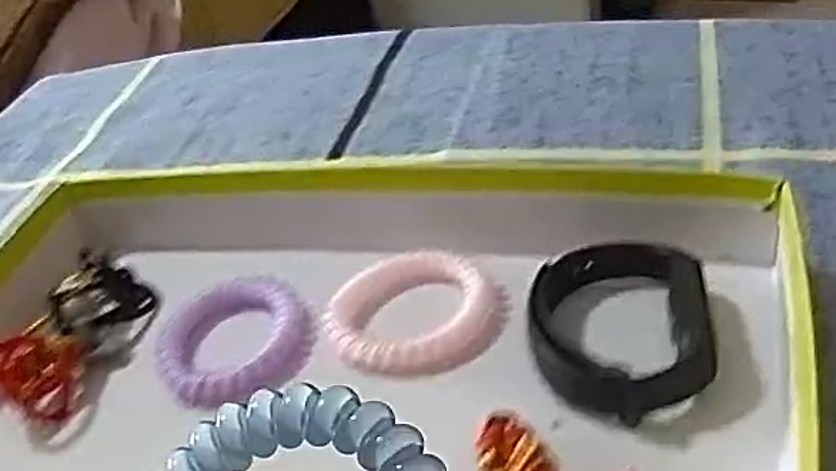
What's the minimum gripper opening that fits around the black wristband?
About 5 cm
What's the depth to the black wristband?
About 23 cm
